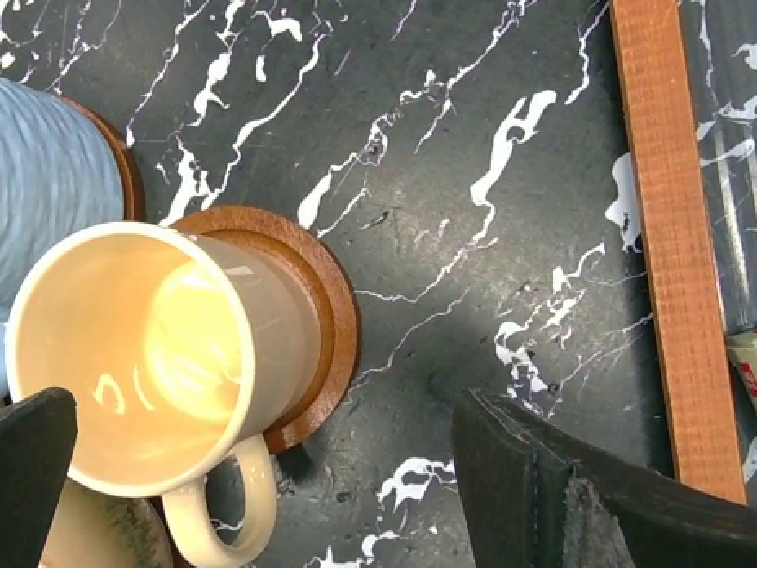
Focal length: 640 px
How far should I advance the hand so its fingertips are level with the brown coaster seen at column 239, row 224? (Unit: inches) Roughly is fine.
5
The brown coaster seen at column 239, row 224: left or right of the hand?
left
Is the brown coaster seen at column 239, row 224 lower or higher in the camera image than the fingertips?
higher
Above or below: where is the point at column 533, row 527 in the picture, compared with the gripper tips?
below
